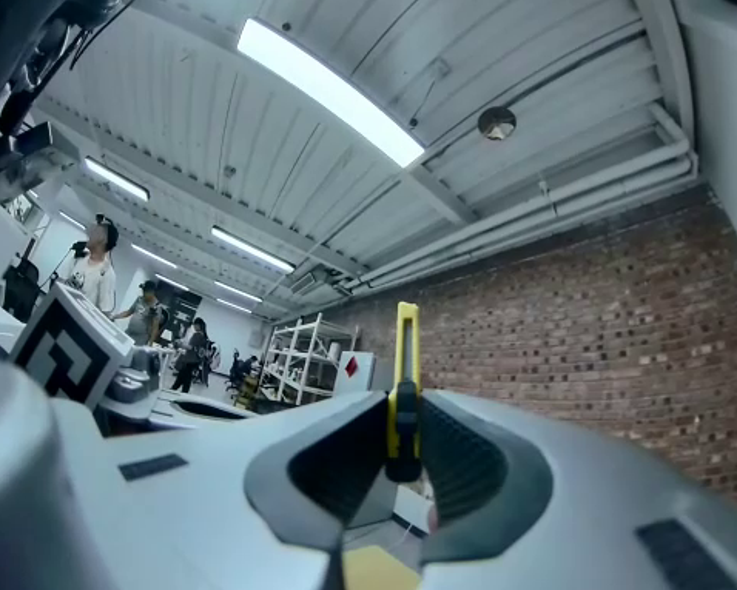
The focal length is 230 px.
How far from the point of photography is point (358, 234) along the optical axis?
270.6 centimetres

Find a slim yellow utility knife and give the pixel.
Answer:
(401, 379)

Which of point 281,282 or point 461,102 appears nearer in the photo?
point 461,102

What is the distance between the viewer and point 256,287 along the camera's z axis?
4881 millimetres

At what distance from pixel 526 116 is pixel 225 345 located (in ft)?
20.77

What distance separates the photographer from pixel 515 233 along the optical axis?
1.50 metres

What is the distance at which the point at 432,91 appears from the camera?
1.05m

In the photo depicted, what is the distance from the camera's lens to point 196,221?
3.25 metres

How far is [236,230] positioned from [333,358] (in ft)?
7.61

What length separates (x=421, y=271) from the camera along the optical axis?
2.39 m

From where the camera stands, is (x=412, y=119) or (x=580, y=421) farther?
(x=412, y=119)

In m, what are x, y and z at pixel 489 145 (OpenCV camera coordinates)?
(0.803, -1.029, 1.262)

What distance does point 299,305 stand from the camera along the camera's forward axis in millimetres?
4981

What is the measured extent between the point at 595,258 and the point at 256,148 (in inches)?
110.55

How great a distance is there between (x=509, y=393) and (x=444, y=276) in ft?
4.25

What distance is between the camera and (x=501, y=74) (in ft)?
2.69

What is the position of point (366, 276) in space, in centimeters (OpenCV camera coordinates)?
(-3.1, -22.3, 283.0)

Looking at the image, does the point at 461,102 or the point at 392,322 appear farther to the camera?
the point at 392,322
